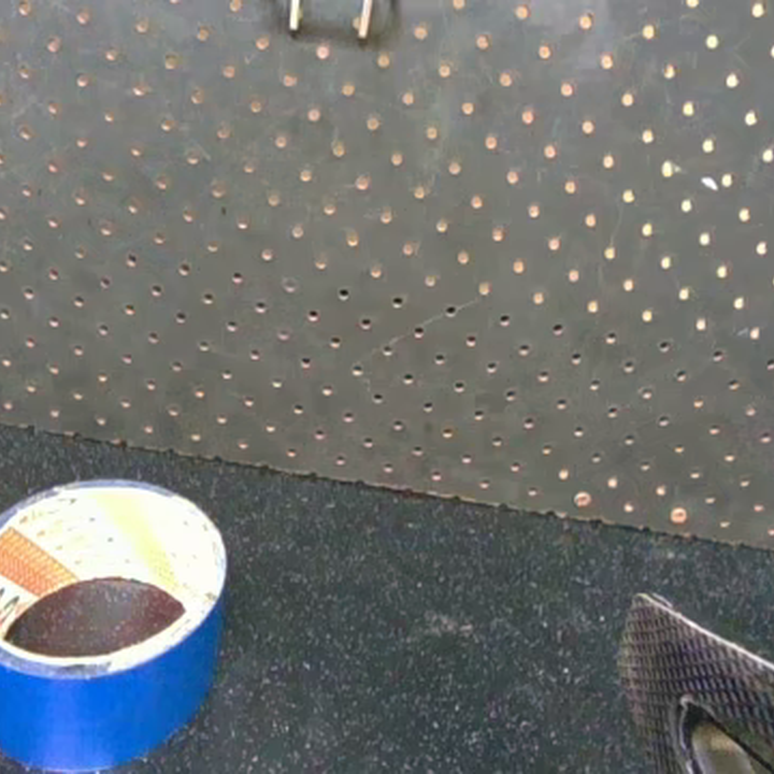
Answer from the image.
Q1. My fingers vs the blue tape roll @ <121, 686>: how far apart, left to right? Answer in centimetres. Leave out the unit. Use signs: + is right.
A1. -5.6

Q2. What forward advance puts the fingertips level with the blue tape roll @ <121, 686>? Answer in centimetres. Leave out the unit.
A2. 7.1

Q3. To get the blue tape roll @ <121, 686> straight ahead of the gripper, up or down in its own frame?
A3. down

